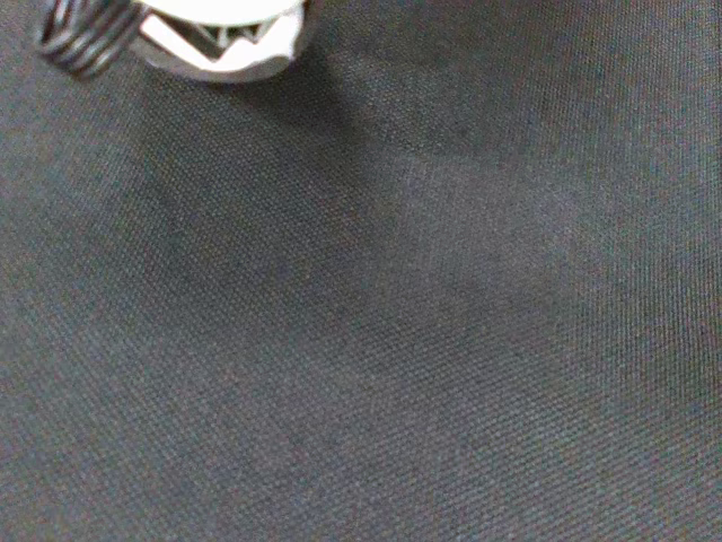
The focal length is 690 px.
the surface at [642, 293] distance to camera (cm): 11.2
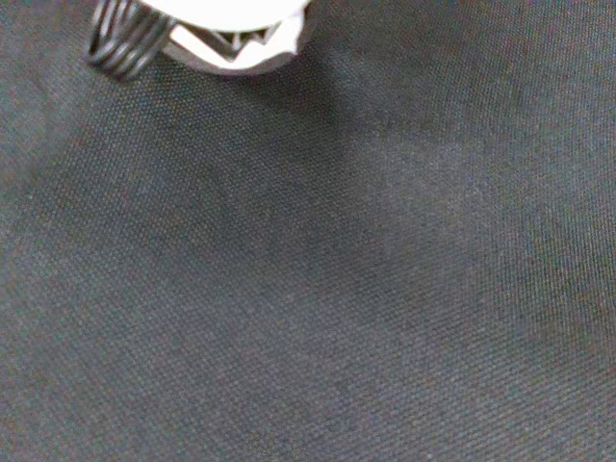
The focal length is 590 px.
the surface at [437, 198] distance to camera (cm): 11.5
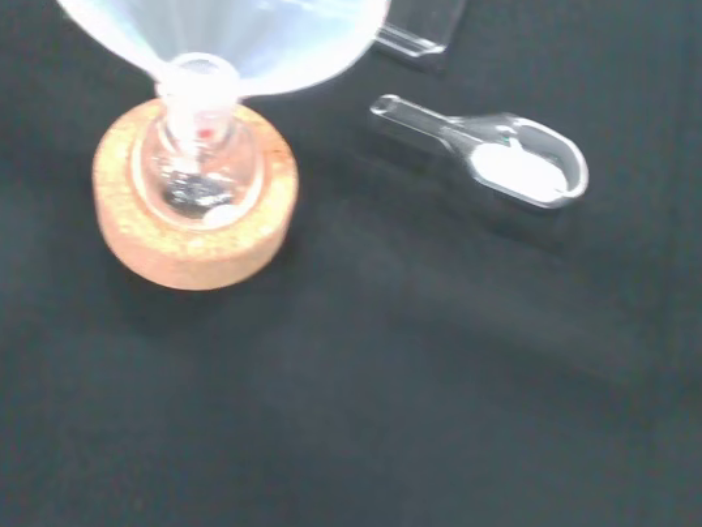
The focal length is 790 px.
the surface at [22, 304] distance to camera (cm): 31.0
